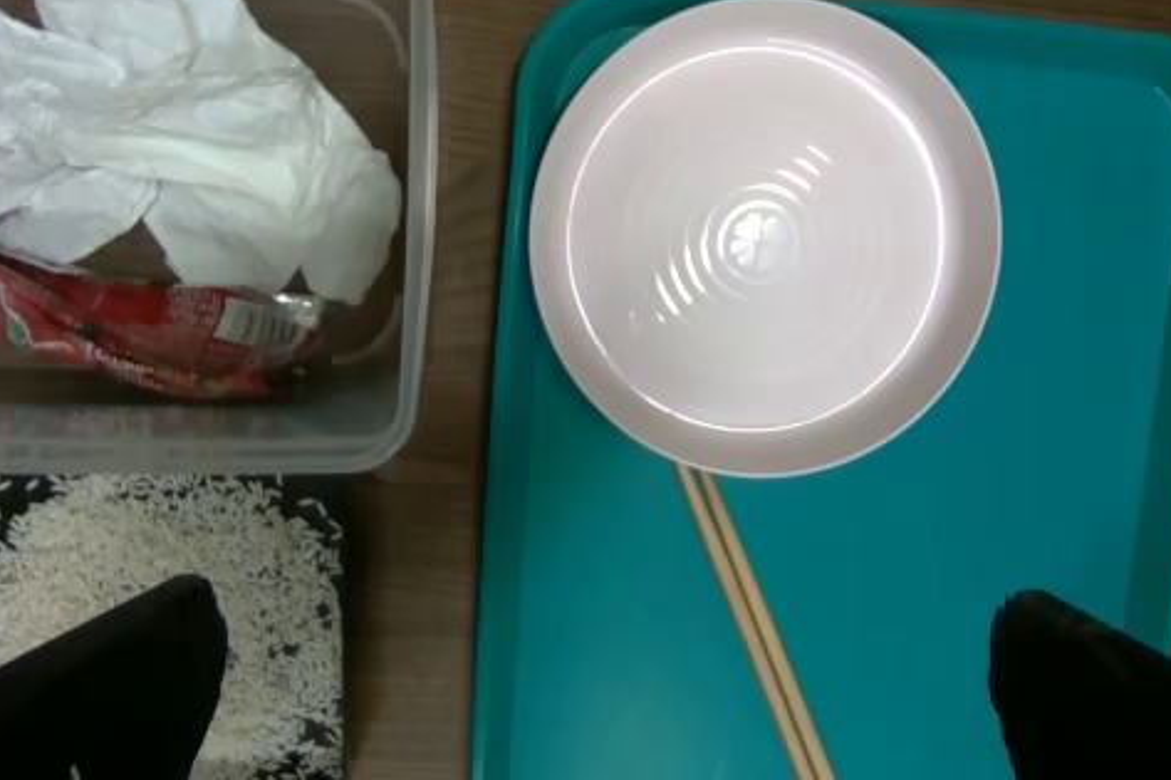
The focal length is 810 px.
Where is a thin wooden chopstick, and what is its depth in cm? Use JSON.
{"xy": [753, 620], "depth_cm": 34.9}
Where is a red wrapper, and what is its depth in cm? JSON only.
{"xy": [194, 342], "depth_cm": 30.2}
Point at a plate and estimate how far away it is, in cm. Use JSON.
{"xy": [766, 199], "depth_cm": 32.8}
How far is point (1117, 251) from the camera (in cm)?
34.5
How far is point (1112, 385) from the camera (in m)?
0.35
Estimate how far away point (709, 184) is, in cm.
32.5
